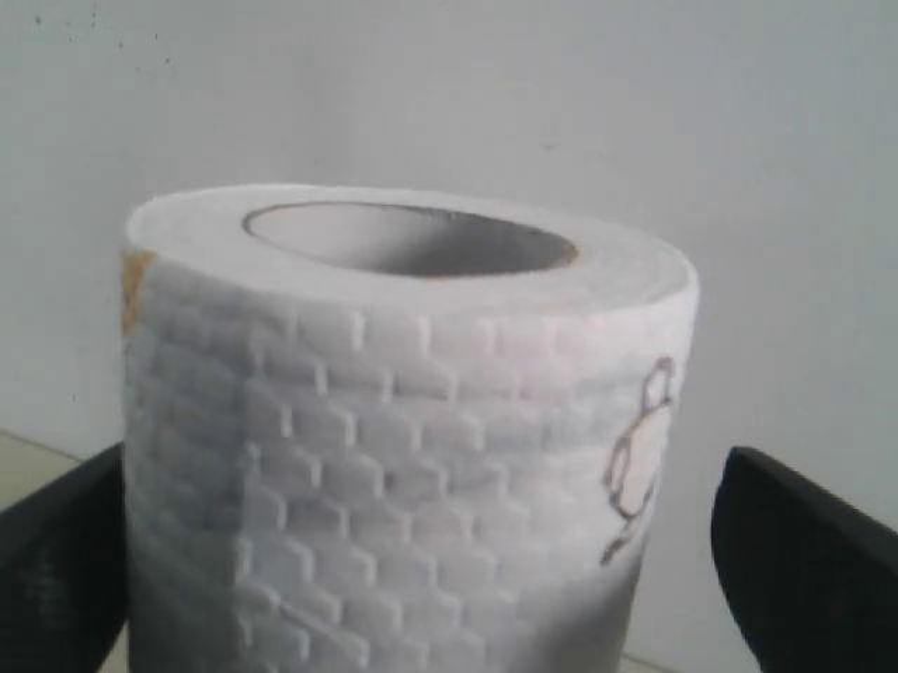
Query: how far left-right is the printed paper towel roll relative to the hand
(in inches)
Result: Left: 0.2 inches
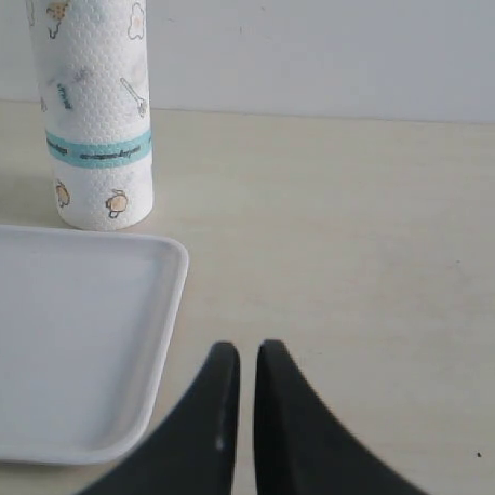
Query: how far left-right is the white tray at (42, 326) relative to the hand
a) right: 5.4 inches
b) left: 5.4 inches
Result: b
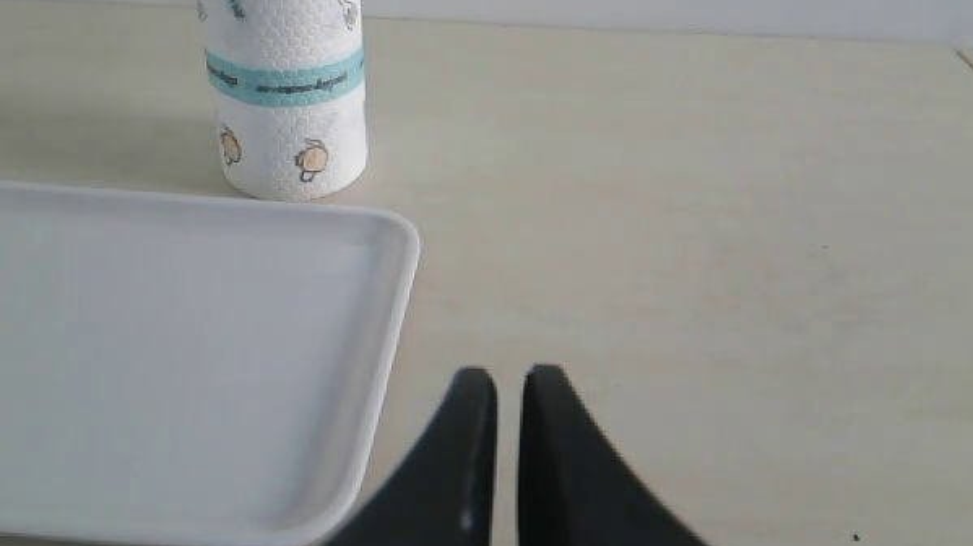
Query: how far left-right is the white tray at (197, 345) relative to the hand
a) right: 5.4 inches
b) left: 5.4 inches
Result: b
